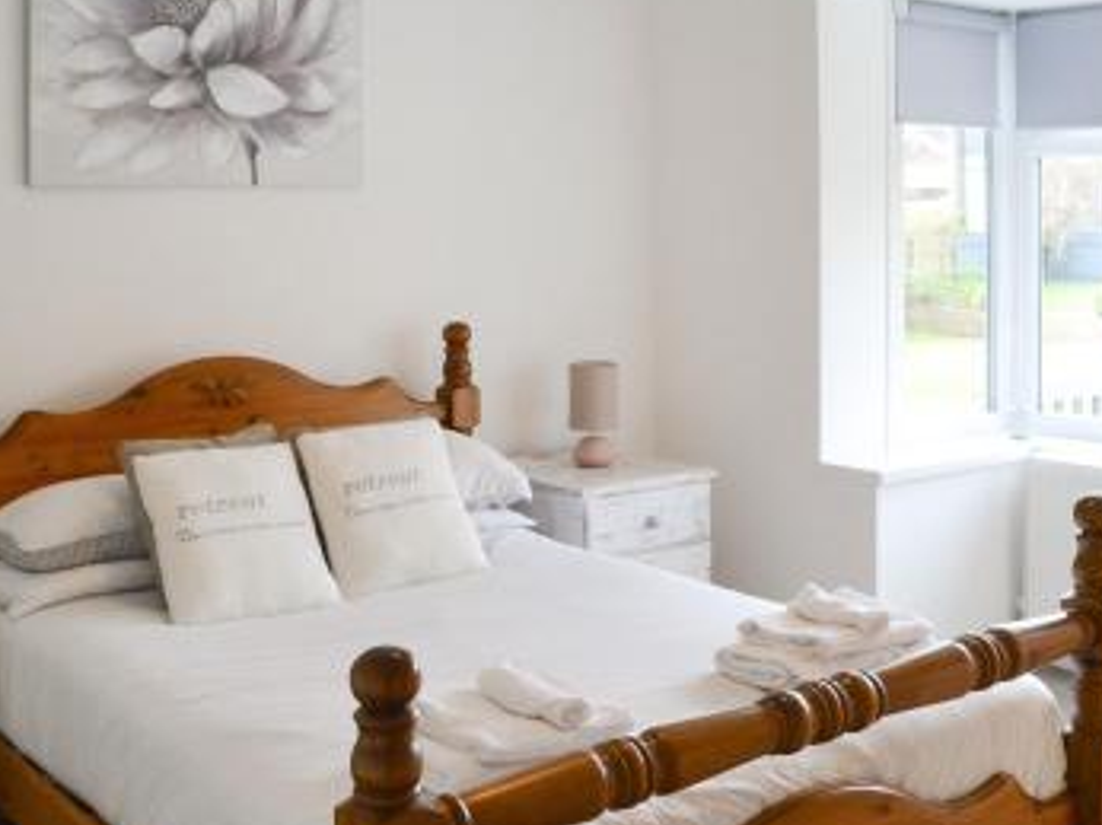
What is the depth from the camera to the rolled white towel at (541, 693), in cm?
257.0
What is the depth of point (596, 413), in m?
4.707
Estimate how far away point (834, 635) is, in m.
2.941
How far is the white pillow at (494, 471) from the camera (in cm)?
425.0
